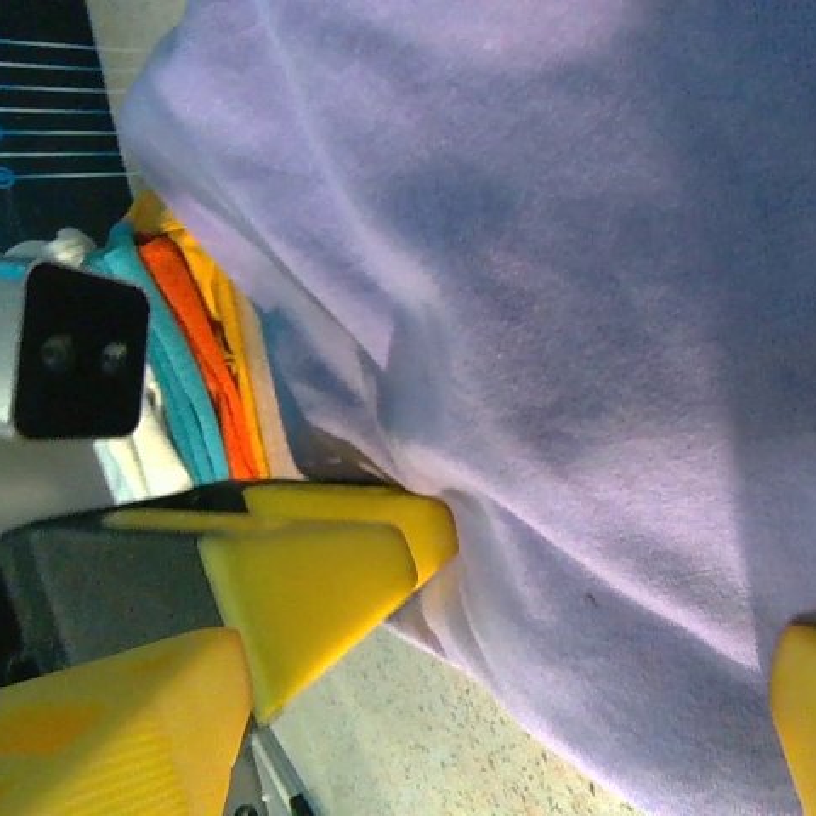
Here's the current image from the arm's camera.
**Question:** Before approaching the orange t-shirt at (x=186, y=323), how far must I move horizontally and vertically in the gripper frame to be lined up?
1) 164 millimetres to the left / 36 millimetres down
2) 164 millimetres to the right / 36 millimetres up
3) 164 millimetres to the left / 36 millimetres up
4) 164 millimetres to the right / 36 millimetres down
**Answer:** 1

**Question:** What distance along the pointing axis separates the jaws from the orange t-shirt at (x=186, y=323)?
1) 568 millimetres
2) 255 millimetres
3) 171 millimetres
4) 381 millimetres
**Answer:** 2

